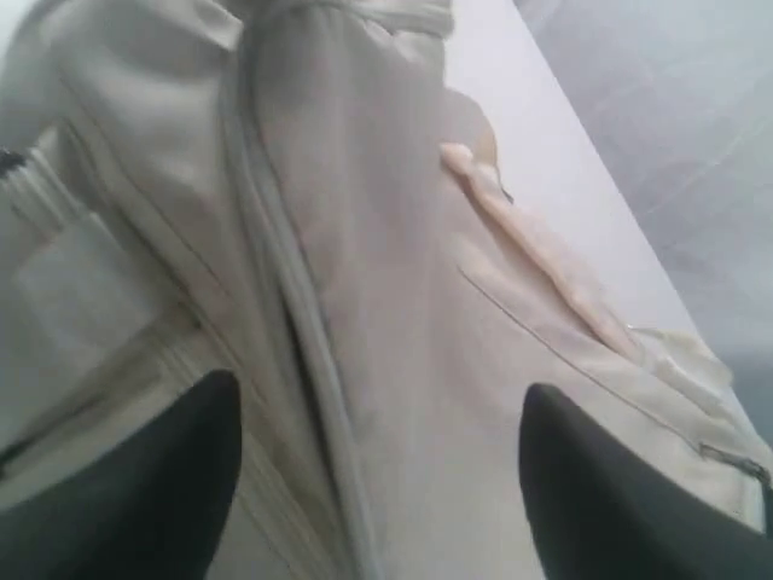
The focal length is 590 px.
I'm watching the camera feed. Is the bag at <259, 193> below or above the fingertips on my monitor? above
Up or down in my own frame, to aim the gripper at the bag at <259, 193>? up
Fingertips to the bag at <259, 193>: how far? 9.6 centimeters
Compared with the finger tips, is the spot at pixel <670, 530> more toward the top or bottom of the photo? bottom
